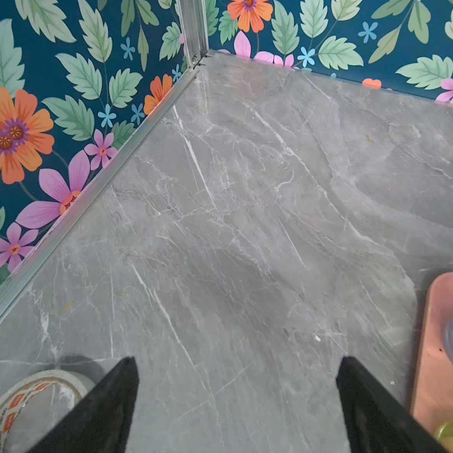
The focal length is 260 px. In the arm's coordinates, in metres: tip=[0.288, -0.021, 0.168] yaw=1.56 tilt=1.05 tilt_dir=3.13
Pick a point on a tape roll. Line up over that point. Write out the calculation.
Tape roll: pixel (42, 378)
Spot straight below the gripper: (237, 393)
Offset right in the image ~ -0.163 m
Offset up in the image ~ 0.011 m
Image right, in the arm's axes = (cos(yaw), sin(yaw)) = (cos(1.56), sin(1.56)) = (0.011, 1.000)
Image up, in the arm's axes = (-sin(yaw), cos(yaw)) = (-1.000, 0.011)
Move = offset right * image right + offset up * image up = -0.163 * (0.011, 1.000) + 0.011 * (-1.000, 0.011) = (-0.013, -0.163) m
New position = tip + move = (0.288, -0.021) + (-0.013, -0.163) = (0.275, -0.184) m
Length of the move = sqrt((-0.013)**2 + (-0.163)**2) = 0.164 m
Lined up already (within 0.02 m)? 0.164 >= 0.02, so no
